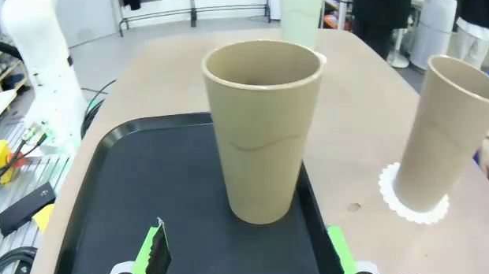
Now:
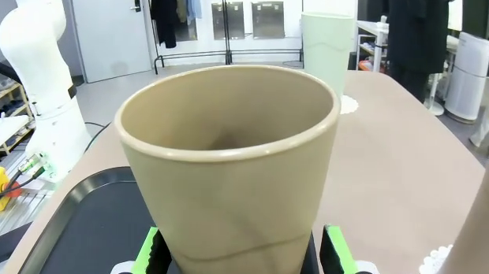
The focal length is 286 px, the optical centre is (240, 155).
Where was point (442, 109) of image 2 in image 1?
[406, 61]
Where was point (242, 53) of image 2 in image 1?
[207, 10]
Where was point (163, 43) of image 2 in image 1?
[128, 6]
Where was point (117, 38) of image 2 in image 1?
[81, 5]
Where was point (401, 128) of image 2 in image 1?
[364, 79]
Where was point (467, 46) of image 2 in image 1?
[432, 4]
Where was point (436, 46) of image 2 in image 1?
[400, 3]
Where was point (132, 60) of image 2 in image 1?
[97, 25]
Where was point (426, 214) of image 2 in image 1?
[384, 142]
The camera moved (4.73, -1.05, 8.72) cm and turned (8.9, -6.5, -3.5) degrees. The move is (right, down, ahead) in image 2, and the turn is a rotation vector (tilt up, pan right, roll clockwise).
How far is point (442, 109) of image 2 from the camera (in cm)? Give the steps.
Match in image 1: (406, 61)
Lens distortion: too large to triangulate
Depth by eye ≈ 233.3 cm
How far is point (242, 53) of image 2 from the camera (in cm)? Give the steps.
Match in image 1: (207, 10)
Lens distortion: too large to triangulate
Depth by eye ≈ 375.6 cm
